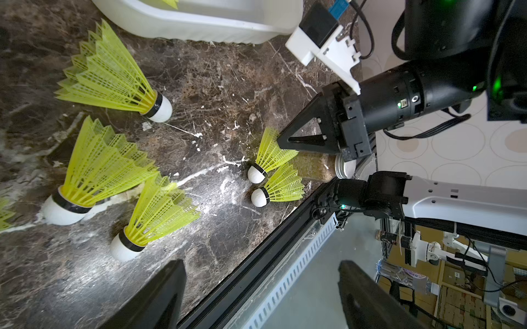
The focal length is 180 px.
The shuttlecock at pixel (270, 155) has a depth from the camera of twenty-seven centimetres.
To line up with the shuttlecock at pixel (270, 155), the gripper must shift right.
